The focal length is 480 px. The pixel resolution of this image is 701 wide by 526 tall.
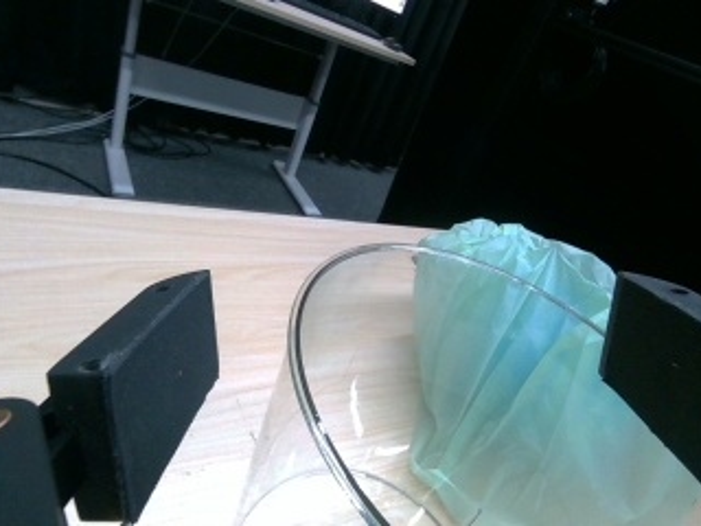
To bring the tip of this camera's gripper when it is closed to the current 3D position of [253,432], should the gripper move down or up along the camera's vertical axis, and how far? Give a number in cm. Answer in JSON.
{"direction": "down", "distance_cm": 9.6}

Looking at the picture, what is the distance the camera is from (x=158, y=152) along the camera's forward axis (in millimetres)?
2056

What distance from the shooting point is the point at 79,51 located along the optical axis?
6.474 ft

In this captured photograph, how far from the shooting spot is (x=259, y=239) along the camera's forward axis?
0.476 meters

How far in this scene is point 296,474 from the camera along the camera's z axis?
0.392 feet

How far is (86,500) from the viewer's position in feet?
0.228

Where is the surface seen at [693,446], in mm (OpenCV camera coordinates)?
(56, 30, 74)

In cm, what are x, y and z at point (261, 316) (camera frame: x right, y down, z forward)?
(-7.1, 4.3, 38.5)

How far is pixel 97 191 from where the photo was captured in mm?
1655

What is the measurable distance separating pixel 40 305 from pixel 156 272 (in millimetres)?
85

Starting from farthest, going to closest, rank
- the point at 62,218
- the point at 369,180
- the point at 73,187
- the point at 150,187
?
the point at 369,180
the point at 150,187
the point at 73,187
the point at 62,218

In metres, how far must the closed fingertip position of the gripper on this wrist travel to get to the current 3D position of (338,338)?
0.083

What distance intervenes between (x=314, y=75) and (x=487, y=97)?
1003mm

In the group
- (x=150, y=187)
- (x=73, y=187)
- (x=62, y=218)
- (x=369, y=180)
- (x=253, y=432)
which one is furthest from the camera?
(x=369, y=180)

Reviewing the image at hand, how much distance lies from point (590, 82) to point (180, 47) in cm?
158.8

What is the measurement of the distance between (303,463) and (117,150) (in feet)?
6.601

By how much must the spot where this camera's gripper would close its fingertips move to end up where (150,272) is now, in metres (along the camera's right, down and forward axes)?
(-0.171, 0.000, 0.265)

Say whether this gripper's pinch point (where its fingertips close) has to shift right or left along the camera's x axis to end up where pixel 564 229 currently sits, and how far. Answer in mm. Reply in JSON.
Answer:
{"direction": "right", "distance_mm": 678}

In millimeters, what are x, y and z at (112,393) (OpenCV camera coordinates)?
(-32, 17, 64)

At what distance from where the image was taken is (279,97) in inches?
80.96

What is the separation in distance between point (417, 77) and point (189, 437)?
2.624 metres

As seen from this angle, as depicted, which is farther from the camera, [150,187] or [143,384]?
[150,187]

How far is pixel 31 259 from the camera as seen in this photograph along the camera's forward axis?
34.4 cm

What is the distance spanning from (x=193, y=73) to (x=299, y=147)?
1.844 feet

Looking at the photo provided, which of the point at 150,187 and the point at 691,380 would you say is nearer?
the point at 691,380

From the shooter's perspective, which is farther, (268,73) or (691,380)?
(268,73)

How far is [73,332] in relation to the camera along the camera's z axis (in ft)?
1.002
